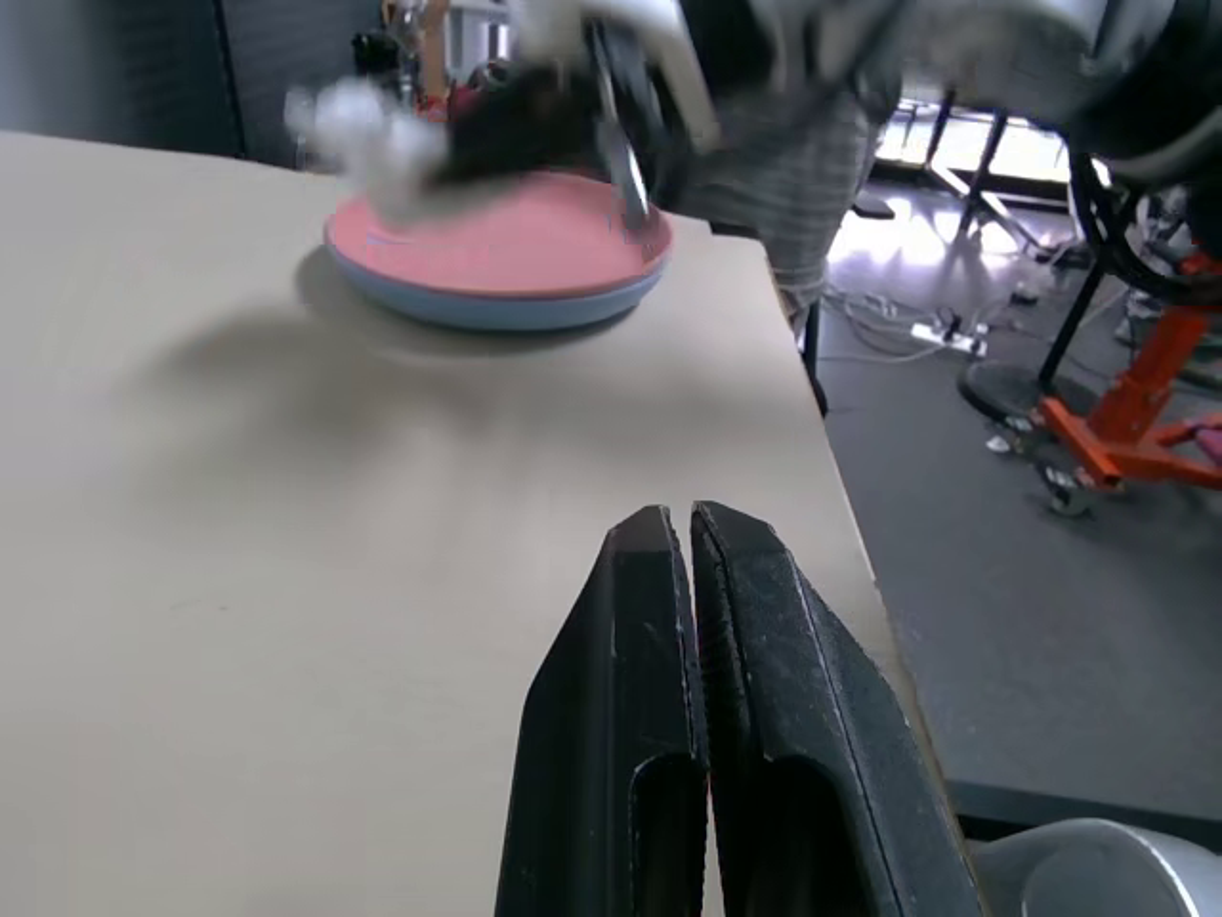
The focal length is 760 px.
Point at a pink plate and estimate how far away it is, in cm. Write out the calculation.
Pixel: (554, 239)
Edges: (327, 236), (671, 236)
Apparent size = 671 - 327 = 344 px
Actual size ≈ 19.5 cm
Depth = focal length × actual size / apparent size = 760 × 19.5 / 344 = 43.1 cm
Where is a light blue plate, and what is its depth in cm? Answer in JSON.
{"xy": [455, 310], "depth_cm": 36.3}
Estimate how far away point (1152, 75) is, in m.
0.262
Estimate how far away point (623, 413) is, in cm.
33.4
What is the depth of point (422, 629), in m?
0.223
